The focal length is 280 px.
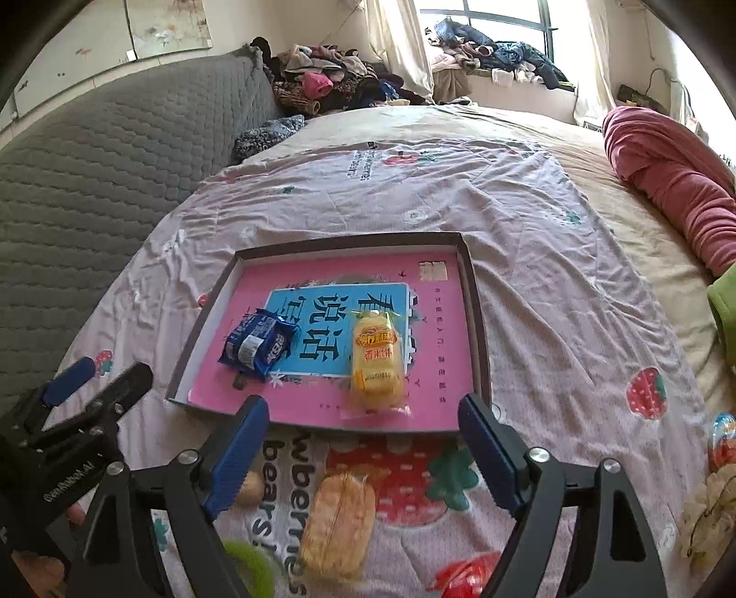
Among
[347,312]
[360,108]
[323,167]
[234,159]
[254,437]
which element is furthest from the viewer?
[360,108]

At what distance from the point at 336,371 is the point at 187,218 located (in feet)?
1.880

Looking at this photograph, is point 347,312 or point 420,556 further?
point 347,312

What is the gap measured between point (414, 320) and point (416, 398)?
8.2 centimetres

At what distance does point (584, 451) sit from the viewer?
15.8cm

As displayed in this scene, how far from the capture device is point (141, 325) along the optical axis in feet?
1.140

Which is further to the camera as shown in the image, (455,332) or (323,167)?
(323,167)

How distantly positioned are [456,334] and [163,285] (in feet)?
1.533

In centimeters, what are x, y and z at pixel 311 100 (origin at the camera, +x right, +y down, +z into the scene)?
(-29.3, -121.0, 116.9)

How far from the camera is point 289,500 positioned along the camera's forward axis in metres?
0.190

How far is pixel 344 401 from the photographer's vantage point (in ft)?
0.774

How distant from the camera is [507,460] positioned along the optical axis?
2.79 inches

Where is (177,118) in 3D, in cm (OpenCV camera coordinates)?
(-65.0, -70.5, 61.9)

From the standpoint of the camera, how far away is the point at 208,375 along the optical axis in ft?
0.898

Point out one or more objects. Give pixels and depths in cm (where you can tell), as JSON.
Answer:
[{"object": "walnut", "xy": [250, 487], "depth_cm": 18.5}, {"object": "pink rolled blanket", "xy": [667, 175]}, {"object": "orange-yellow packet", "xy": [338, 524], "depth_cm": 15.0}, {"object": "shallow dark-rimmed tray", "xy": [474, 294], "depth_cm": 25.4}, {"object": "yellow snack packet", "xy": [375, 363], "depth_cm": 22.1}, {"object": "blue snack packet", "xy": [257, 345], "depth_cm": 25.5}]

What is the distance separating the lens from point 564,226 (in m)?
0.328

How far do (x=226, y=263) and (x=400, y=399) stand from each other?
340 mm

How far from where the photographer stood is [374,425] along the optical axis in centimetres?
20.2
